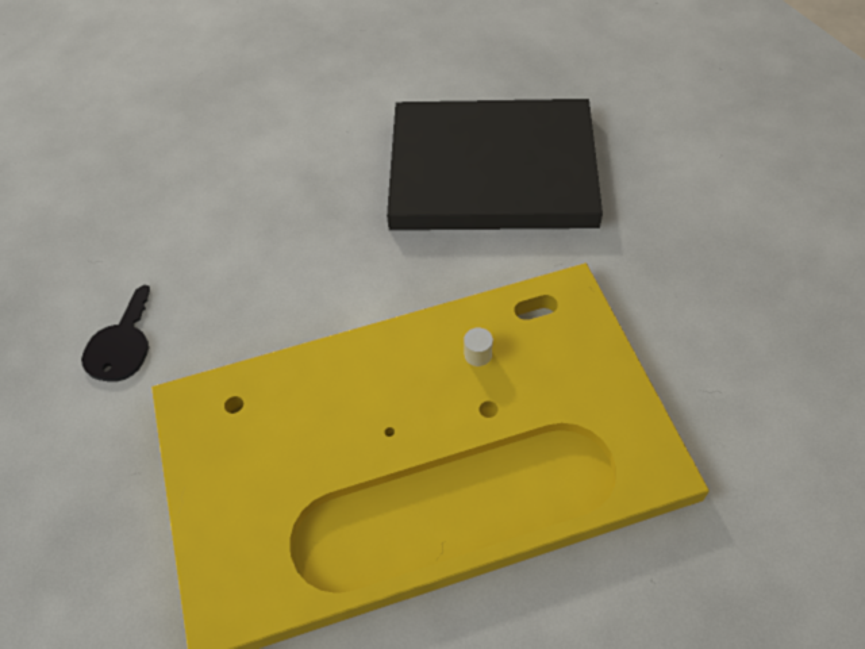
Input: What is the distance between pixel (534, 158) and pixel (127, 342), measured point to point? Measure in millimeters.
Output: 202
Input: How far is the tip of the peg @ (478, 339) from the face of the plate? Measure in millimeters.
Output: 11
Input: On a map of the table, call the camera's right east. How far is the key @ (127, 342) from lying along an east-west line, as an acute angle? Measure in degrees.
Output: 79
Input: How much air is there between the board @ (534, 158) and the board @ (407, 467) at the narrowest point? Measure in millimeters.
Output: 27
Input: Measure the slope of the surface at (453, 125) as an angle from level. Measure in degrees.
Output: 0
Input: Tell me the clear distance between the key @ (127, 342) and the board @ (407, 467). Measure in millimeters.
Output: 17
